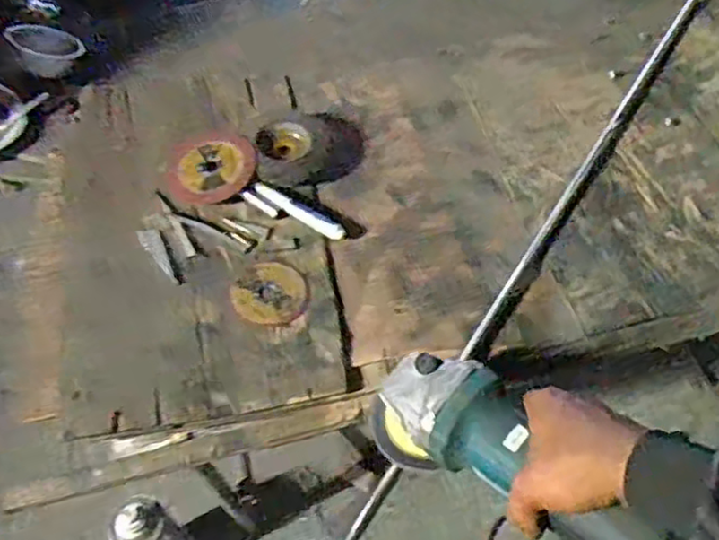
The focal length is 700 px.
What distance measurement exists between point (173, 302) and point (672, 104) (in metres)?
0.573

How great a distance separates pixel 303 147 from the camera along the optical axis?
0.731 metres

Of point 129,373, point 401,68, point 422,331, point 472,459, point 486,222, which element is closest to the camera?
point 472,459

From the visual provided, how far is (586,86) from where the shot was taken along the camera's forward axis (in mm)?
823

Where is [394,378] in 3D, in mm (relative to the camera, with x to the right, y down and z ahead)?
(28, 85, 550)

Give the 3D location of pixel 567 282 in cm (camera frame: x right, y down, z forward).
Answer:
(19.3, 1.1, 65.5)

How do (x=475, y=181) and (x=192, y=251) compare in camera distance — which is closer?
(x=192, y=251)

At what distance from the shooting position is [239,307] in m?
0.635

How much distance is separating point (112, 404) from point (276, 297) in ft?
0.554

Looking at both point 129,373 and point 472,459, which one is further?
point 129,373

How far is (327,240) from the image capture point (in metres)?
0.683

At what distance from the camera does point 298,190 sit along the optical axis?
2.311 ft

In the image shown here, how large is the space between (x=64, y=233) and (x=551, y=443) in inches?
18.67

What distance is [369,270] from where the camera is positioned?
671 millimetres

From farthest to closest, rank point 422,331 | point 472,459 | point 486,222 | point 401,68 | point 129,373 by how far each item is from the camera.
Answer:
point 401,68 → point 486,222 → point 422,331 → point 129,373 → point 472,459

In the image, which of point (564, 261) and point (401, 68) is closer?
point (564, 261)

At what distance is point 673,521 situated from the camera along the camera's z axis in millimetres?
412

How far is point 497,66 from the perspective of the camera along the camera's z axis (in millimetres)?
838

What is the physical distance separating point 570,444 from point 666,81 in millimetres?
543

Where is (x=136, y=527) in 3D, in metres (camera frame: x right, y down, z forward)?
(-0.242, 0.280, 0.764)

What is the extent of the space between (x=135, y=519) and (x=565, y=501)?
0.515 meters

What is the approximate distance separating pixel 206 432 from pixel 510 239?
13.42 inches

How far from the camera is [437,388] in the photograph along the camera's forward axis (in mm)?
502
